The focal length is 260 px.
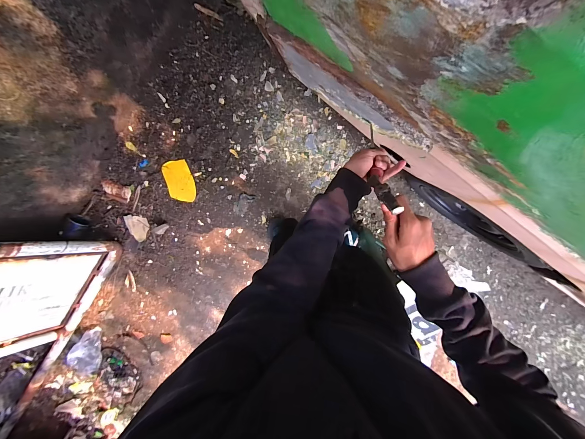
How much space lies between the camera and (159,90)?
126.4 centimetres

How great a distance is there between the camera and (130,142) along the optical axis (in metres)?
1.301

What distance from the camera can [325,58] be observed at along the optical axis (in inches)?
18.18

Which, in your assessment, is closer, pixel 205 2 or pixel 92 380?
pixel 205 2

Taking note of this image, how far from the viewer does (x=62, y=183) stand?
1.175 m

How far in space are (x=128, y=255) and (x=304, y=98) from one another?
1.218 m

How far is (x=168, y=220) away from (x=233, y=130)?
0.575m

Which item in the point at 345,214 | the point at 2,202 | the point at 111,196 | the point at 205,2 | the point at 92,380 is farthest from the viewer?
the point at 92,380

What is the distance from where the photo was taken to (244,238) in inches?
51.93

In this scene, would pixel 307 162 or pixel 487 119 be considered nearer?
pixel 487 119

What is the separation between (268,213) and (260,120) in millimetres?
451

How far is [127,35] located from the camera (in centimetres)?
103.4

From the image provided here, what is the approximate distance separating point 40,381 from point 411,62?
222.4 cm

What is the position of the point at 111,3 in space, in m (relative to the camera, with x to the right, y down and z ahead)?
(-0.654, -0.780, 0.927)

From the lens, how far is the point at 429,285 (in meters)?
0.386

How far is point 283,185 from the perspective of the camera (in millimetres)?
1269

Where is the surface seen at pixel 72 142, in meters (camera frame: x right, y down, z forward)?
(-0.951, -0.330, 1.109)

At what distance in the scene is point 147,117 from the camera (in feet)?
4.168

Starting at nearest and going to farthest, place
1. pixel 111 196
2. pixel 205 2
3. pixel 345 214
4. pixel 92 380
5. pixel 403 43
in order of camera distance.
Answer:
pixel 403 43, pixel 345 214, pixel 205 2, pixel 111 196, pixel 92 380

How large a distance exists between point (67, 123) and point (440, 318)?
1409mm

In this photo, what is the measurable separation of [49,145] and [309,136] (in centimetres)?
108.3

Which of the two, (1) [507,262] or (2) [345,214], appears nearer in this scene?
(2) [345,214]

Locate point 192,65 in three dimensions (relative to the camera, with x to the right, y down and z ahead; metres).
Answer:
(-0.484, -0.738, 1.236)
